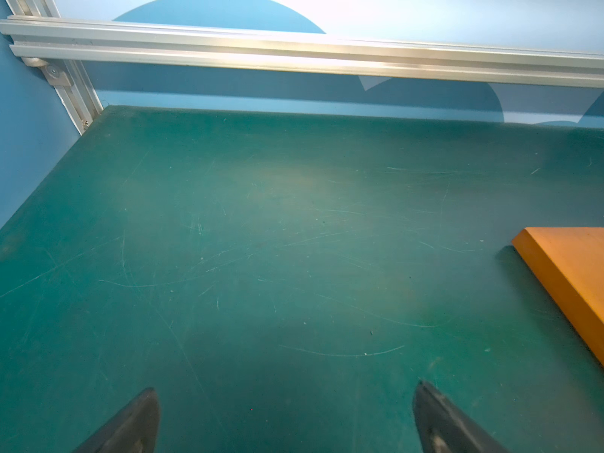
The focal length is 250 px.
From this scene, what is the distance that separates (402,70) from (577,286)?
263 mm

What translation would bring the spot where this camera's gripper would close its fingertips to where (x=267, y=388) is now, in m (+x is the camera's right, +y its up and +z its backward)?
(-0.014, -0.033, -0.058)

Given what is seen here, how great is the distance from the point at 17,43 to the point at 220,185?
10.22 inches

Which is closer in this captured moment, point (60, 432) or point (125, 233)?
point (60, 432)

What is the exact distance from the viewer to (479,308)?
20.2cm

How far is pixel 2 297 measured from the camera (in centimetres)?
16.3

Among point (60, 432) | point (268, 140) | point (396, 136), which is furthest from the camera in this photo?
point (396, 136)

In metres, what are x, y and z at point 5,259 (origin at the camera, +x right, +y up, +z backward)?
(-0.236, -0.023, -0.183)

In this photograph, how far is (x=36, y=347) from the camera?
145 millimetres

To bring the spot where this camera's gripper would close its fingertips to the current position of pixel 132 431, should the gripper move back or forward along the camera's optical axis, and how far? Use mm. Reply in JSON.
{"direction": "back", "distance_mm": 22}

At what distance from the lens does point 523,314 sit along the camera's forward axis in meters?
0.203

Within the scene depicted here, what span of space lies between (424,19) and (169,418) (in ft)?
1.500

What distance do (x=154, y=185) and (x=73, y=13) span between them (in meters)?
0.233

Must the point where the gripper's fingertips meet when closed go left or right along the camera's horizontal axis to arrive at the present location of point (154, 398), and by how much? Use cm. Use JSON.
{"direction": "left", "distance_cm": 4.3}

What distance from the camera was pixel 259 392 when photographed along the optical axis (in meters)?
0.145

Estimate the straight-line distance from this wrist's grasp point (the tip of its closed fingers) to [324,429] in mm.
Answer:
72

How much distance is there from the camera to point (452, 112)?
1.345 ft

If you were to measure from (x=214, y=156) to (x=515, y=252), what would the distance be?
1.026 feet

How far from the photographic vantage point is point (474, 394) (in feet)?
0.526

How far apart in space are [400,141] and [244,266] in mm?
266

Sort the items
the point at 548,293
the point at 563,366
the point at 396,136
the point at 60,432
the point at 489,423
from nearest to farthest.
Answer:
the point at 60,432, the point at 489,423, the point at 563,366, the point at 548,293, the point at 396,136

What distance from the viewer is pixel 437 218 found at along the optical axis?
10.40 inches

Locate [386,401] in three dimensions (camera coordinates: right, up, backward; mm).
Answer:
(51, -100, -151)

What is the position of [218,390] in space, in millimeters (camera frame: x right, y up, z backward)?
(-51, -92, -143)

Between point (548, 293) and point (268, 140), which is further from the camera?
point (268, 140)

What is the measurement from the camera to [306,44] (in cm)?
31.3
